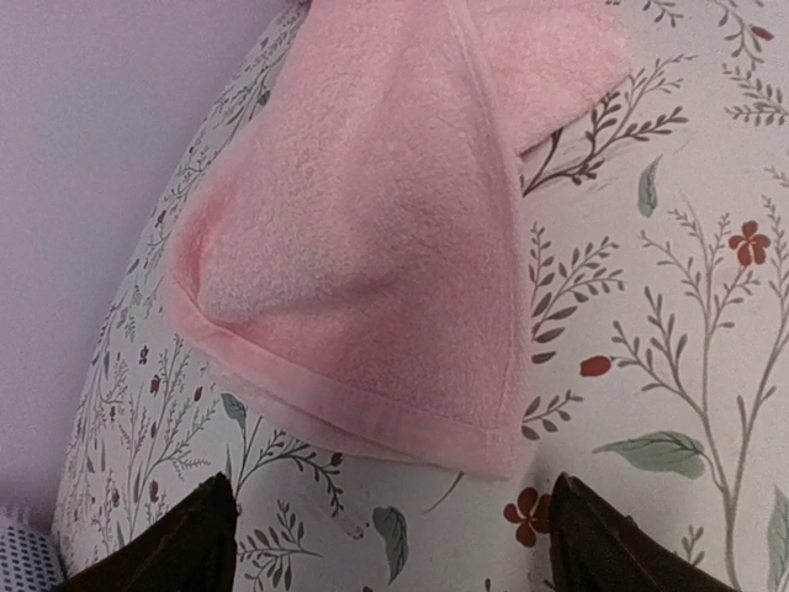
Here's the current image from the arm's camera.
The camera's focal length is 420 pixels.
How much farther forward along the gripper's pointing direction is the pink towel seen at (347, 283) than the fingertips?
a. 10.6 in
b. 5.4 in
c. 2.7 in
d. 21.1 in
c.
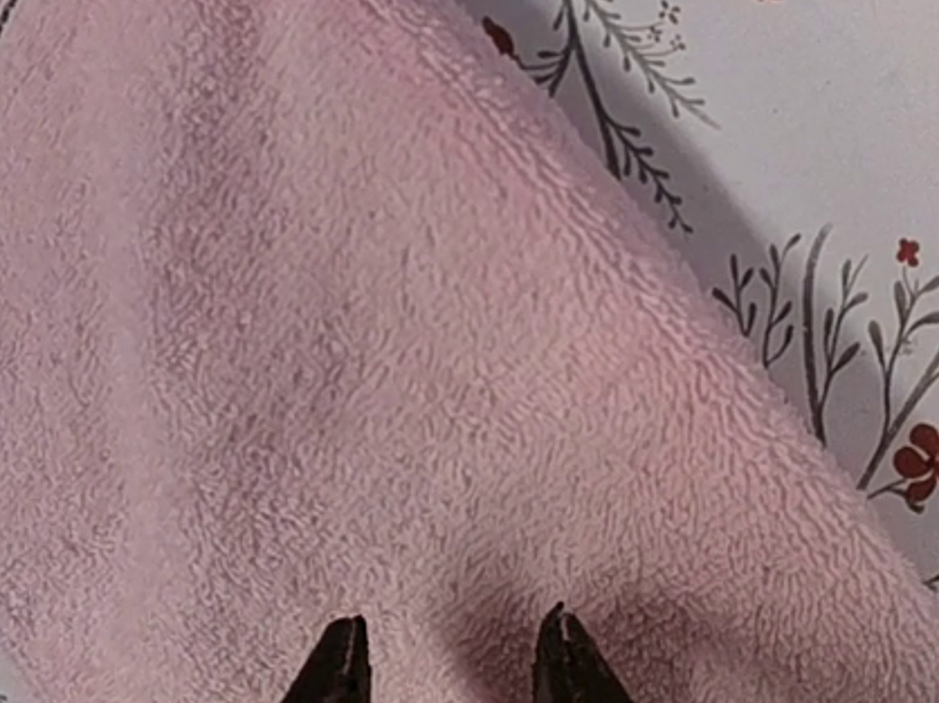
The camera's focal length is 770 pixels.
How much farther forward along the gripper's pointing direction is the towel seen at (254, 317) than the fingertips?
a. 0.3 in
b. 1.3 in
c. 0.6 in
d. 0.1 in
b.
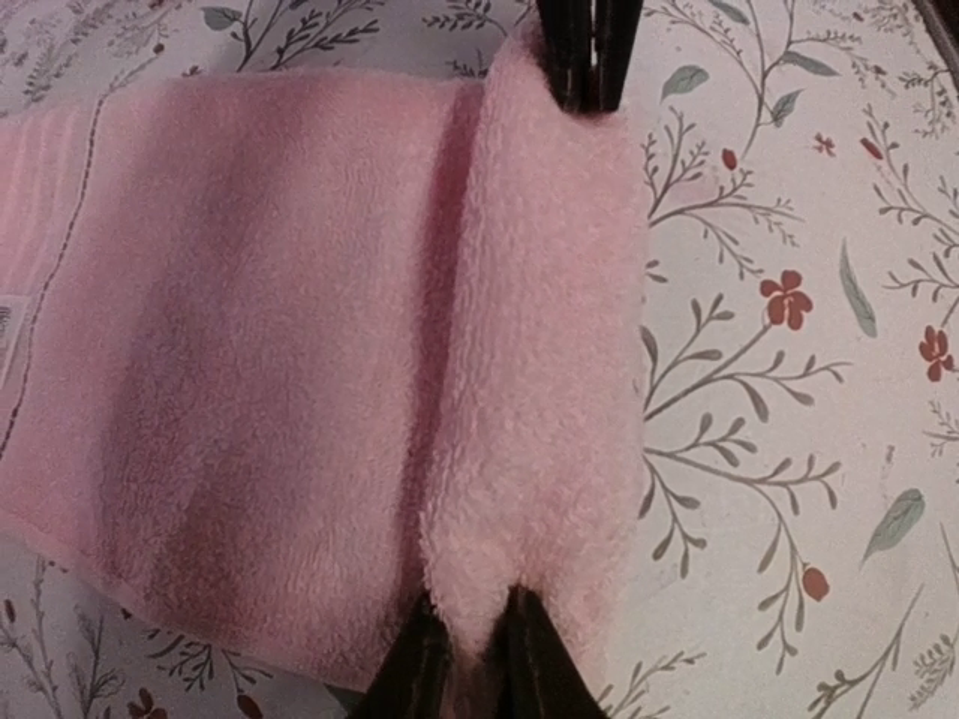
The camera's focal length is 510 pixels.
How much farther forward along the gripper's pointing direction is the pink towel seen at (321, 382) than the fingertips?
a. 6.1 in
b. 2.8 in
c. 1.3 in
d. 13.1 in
c.
